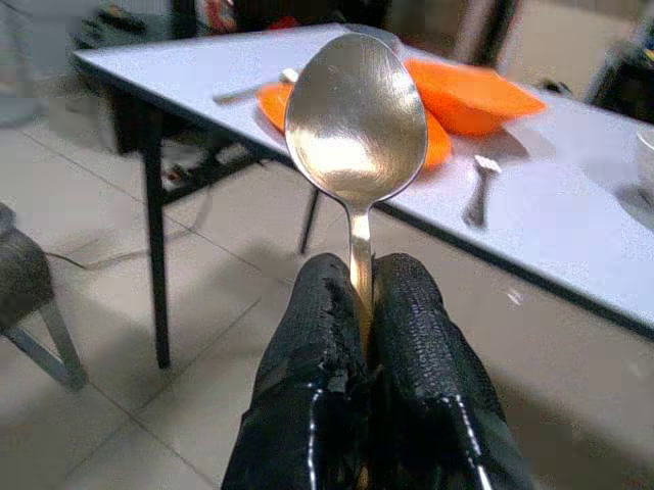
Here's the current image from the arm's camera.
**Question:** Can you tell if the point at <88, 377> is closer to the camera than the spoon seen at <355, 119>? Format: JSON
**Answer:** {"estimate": false}

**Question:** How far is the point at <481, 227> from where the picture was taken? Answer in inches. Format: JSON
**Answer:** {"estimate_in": 14.4}

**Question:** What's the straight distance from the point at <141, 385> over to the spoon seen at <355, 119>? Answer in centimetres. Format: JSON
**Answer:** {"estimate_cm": 94.9}

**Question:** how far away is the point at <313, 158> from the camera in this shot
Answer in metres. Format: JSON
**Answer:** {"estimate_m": 0.119}

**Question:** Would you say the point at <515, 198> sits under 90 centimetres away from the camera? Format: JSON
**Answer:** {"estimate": true}

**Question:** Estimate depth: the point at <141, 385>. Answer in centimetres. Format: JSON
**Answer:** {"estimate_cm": 90.1}

